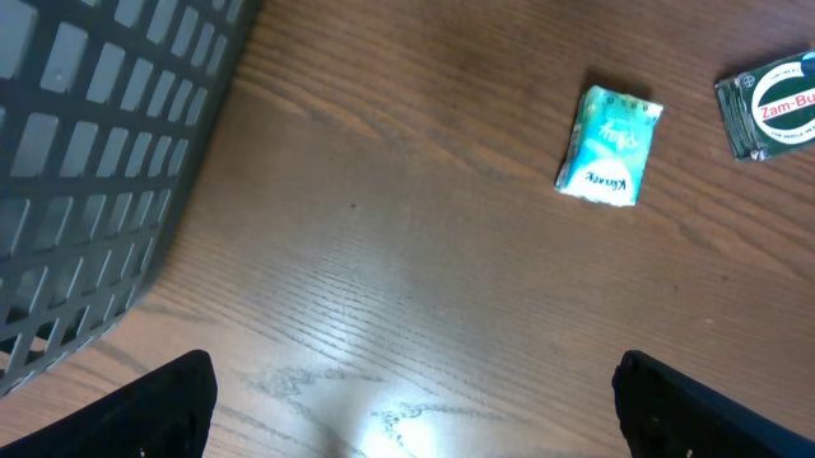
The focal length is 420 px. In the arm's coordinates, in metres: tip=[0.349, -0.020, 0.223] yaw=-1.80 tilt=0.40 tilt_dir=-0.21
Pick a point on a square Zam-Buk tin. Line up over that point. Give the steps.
Square Zam-Buk tin: at (771, 104)
Where the gripper would land: (412, 255)
Gap right in the image ≈ 0.249 m
Gap up in the image ≈ 0.113 m
Image right, in the arm's axes = (cos(yaw), sin(yaw)) = (cos(-1.80), sin(-1.80)) = (-0.227, -0.974)
Image up, in the arm's axes = (-sin(yaw), cos(yaw)) = (0.974, -0.227)
Move = gap right × image right + gap up × image up = 0.249 × (-0.227, -0.974) + 0.113 × (0.974, -0.227) = (0.054, -0.268) m
Goal = tip + move = (0.349, -0.020) + (0.054, -0.268) = (0.403, -0.288) m
Length of the move = √(0.054² + (-0.268)²) = 0.273 m
Lined up already (within 0.02 m)? 0.273 ≥ 0.02, so no
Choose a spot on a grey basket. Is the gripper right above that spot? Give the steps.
Grey basket: at (103, 152)
Where the gripper would land: (412, 255)
Gap right in the image ≈ -0.149 m
Gap up in the image ≈ 0.065 m
Image right, in the arm's axes = (cos(yaw), sin(yaw)) = (cos(-1.80), sin(-1.80)) = (-0.227, -0.974)
Image up, in the arm's axes = (-sin(yaw), cos(yaw)) = (0.974, -0.227)
Move = gap right × image right + gap up × image up = -0.149 × (-0.227, -0.974) + 0.065 × (0.974, -0.227) = (0.097, 0.130) m
Goal = tip + move = (0.349, -0.020) + (0.097, 0.130) = (0.446, 0.110) m
Length of the move = √(0.097² + 0.130²) = 0.162 m
Lined up (within 0.02 m)? 0.162 ≥ 0.02, so no
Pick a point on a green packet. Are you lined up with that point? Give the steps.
Green packet: at (609, 144)
Where the gripper would land: (412, 255)
Gap right in the image ≈ 0.134 m
Gap up in the image ≈ 0.084 m
Image right, in the arm's axes = (cos(yaw), sin(yaw)) = (cos(-1.80), sin(-1.80)) = (-0.227, -0.974)
Image up, in the arm's axes = (-sin(yaw), cos(yaw)) = (0.974, -0.227)
Move = gap right × image right + gap up × image up = 0.134 × (-0.227, -0.974) + 0.084 × (0.974, -0.227) = (0.051, -0.150) m
Goal = tip + move = (0.349, -0.020) + (0.051, -0.150) = (0.400, -0.170) m
Length of the move = √(0.051² + (-0.150)²) = 0.158 m
Lined up (within 0.02 m)? 0.158 ≥ 0.02, so no
